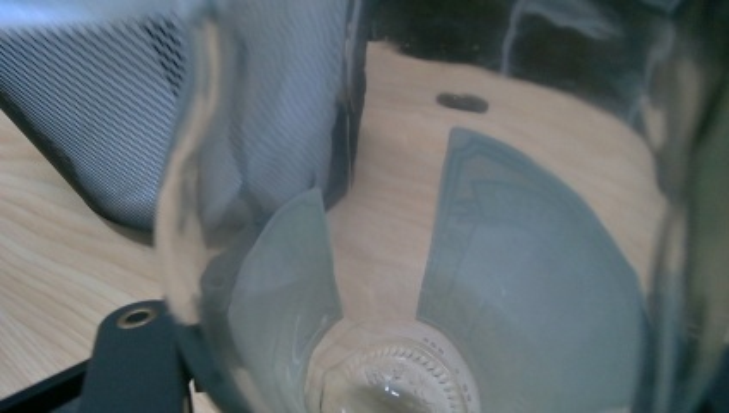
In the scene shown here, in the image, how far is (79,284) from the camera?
0.204m

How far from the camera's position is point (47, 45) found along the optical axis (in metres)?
0.149

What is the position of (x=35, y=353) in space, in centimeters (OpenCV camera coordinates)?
(-15.7, 7.1, 17.8)

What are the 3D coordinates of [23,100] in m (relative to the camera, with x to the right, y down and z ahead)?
(-0.152, -0.047, 0.165)

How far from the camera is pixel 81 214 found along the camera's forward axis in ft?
0.789

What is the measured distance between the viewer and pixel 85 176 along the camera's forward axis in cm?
19.8

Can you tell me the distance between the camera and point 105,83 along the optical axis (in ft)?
0.521

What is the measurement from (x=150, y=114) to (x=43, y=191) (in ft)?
0.500

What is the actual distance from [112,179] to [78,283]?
0.063 m

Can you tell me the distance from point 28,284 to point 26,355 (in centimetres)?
4.5

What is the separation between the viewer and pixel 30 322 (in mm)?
189

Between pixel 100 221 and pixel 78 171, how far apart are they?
52mm

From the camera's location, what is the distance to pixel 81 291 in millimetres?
201

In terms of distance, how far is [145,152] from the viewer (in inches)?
7.15

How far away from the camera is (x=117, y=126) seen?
17.3 cm

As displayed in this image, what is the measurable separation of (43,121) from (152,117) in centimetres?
5.2

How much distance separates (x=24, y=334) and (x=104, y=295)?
0.117 feet

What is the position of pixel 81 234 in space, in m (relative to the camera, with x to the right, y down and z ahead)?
(-0.174, 0.018, 0.228)
